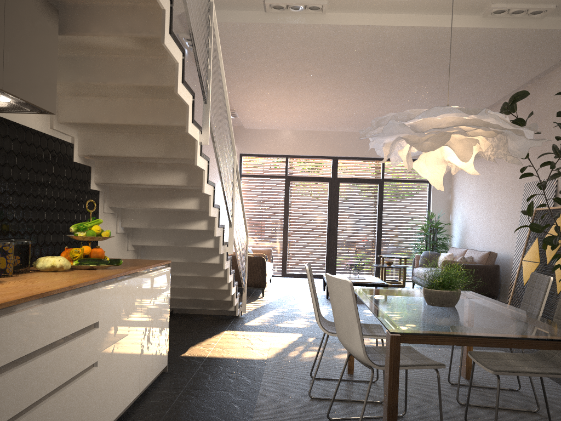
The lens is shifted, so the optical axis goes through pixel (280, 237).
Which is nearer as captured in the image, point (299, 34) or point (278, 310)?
point (299, 34)

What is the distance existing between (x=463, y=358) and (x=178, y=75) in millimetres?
3087

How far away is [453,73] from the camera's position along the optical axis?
6.76 m

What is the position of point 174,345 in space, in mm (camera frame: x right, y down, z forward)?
(-1027, 1050, 4702)

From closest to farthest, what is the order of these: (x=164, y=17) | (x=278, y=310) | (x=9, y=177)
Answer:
(x=164, y=17) < (x=9, y=177) < (x=278, y=310)

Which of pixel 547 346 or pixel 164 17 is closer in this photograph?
pixel 547 346

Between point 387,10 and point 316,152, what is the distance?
246 inches

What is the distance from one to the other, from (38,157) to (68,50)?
0.66 meters

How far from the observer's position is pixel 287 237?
1158 cm

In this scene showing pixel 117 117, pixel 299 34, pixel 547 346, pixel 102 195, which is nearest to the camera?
pixel 547 346

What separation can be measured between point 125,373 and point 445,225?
975 centimetres

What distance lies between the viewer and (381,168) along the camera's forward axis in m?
11.5

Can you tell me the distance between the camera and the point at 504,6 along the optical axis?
496 centimetres

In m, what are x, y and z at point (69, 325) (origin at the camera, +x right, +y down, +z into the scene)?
(-0.94, 0.39, 2.16)

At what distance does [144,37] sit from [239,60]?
13.9ft

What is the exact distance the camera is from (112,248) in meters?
4.24

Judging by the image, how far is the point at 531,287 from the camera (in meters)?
3.56

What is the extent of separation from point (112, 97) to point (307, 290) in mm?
6580

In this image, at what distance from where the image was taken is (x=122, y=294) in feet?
9.20

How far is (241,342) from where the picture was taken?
4936 mm

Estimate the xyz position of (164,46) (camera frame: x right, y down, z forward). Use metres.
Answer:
(-0.61, -0.99, 2.53)

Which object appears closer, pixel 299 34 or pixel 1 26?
pixel 1 26

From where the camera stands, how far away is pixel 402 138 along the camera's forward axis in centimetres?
294
